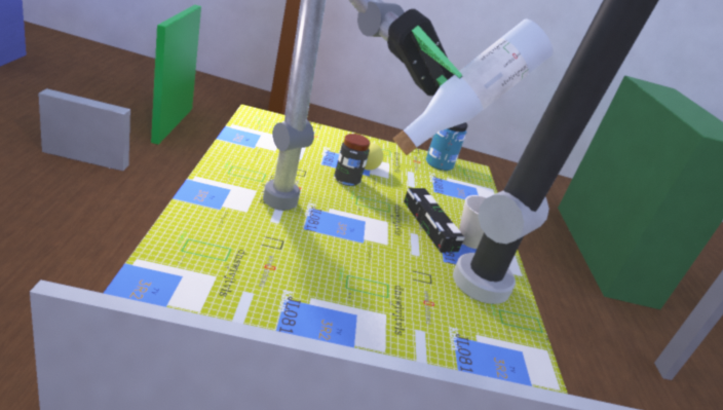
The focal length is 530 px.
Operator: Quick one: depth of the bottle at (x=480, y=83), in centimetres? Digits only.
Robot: 66.7
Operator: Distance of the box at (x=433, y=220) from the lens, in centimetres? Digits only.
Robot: 107.2
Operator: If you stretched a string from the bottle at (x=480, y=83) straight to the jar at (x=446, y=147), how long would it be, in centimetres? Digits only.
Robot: 67.1
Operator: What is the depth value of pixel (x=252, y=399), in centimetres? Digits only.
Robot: 63.9
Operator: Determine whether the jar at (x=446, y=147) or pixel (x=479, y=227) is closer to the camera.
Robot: pixel (x=479, y=227)
